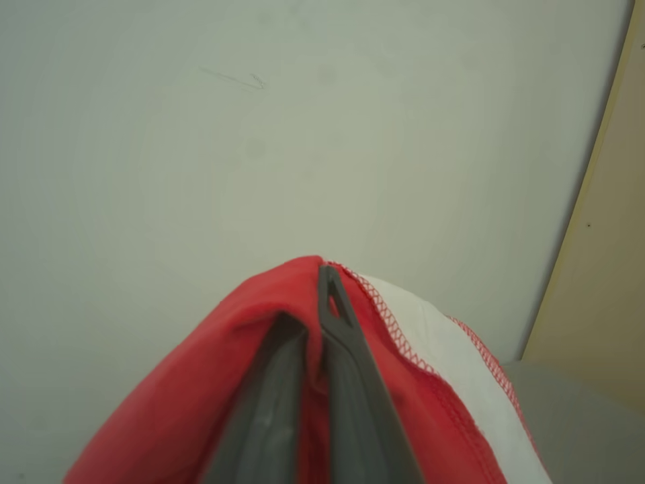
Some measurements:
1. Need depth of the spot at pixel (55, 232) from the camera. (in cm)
approx. 37 cm
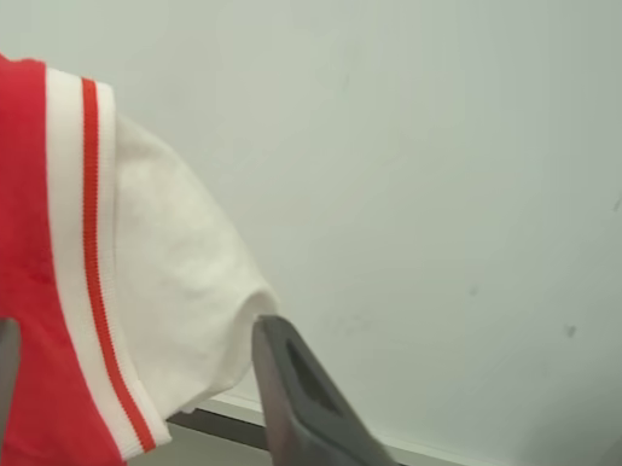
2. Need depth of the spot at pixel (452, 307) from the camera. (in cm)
approx. 61 cm
